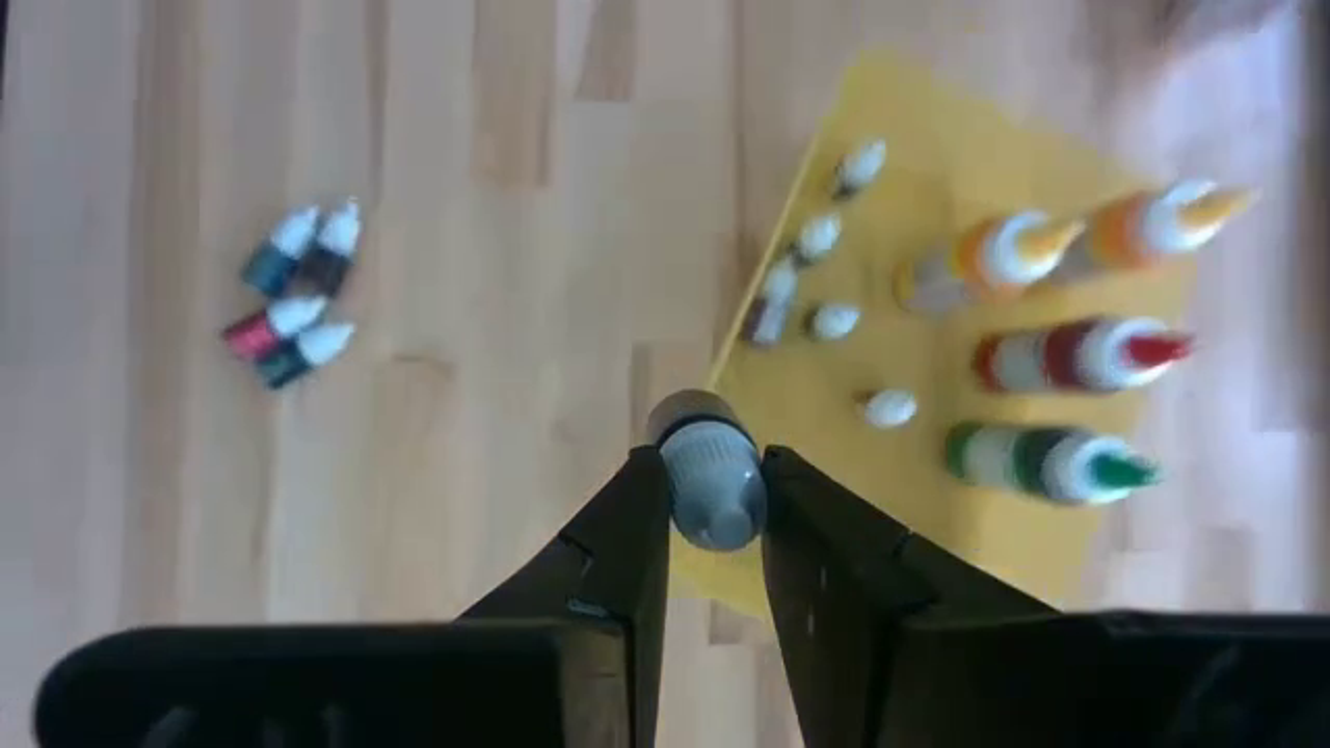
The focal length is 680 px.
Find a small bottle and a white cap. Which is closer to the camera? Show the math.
Small bottle: pixel (1073, 466), depth: about 27.0 cm
White cap: pixel (321, 341), depth: about 32.7 cm
Depths: 27.0 < 32.7
Answer: small bottle
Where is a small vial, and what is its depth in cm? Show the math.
Position in the image: (271, 266)
Endpoints: (257, 290), (306, 206)
Apparent size = sqrt((306 - 257)^2 + (290 - 206)^2) = 97 px
Actual size: about 4.8 cm
Distance from the camera = focal length * actual size / apparent size = 680 * 4.8 / 97 = 33.6 cm
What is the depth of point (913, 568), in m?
0.069
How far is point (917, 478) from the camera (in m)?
0.361
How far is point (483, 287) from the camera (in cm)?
34.9
